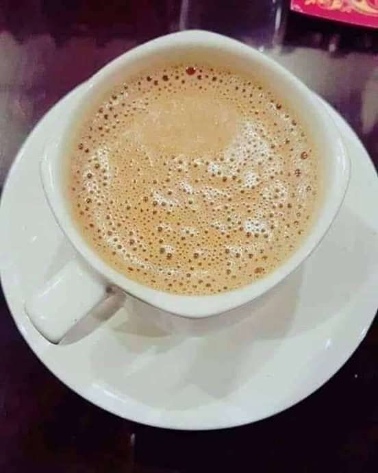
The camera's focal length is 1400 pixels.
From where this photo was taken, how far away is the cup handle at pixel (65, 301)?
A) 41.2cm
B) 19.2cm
A) 41.2cm
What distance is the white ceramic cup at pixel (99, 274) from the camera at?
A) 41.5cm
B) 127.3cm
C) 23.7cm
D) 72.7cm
A) 41.5cm
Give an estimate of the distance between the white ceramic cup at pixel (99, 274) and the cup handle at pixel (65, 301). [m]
0.013m
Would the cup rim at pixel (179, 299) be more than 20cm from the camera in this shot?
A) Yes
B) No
A) Yes
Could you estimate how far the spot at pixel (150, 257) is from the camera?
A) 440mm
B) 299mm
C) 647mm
A) 440mm
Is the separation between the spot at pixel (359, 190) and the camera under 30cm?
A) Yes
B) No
B) No
